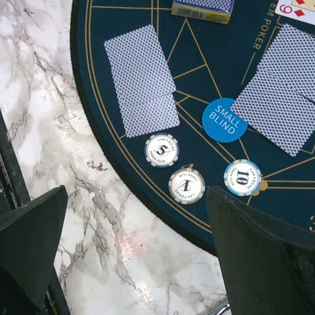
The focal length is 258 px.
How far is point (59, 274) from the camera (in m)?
0.300
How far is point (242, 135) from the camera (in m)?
0.288
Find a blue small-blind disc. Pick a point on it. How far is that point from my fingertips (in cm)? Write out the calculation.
Where the fingertips would meet: pixel (135, 193), depth: about 14.9 cm
Blue small-blind disc: pixel (225, 121), depth: about 28.5 cm
Ahead = object depth - fingertip depth = 28.5 - 14.9 = 13.6 cm
Right of the fingertips: about 9.4 cm
Down from the fingertips: about -6.2 cm
Total distance = sqrt(ahead^2 + right^2 + down^2) = sqrt(13.6^2 + 9.4^2 + (-6.2)^2) = 17.7 cm
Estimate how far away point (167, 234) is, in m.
0.291
